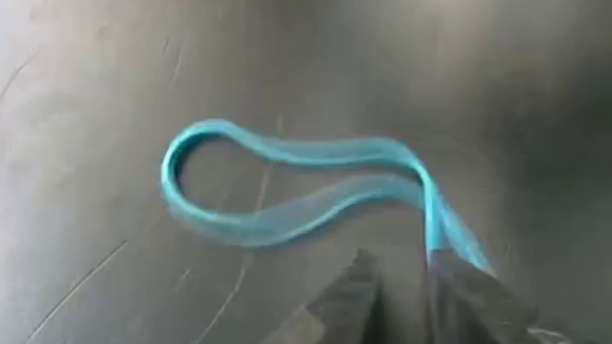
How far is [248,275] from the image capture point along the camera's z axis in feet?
0.42

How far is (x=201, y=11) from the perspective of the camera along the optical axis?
6.52 inches

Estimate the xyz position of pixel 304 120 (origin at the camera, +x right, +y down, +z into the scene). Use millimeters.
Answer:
(0, -15, 141)

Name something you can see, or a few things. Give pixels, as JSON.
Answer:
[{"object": "teal rubber band", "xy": [285, 195]}]

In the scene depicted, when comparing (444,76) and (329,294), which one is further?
(444,76)

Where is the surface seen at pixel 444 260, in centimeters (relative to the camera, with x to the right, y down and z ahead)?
(2.8, 1.8, 9.5)

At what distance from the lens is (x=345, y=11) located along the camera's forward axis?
152 millimetres

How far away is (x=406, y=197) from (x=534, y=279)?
0.04 meters

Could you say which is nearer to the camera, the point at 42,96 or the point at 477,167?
the point at 477,167

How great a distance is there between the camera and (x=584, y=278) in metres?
0.11

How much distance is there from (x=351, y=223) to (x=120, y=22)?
0.11 m

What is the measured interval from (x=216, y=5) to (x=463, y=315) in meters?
0.13

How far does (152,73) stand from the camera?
0.526 feet

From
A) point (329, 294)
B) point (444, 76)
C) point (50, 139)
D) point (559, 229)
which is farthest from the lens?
point (50, 139)

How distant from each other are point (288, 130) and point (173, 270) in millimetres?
50

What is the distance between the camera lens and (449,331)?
84mm

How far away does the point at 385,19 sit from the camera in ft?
0.48

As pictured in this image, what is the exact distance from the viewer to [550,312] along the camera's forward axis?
0.11 m
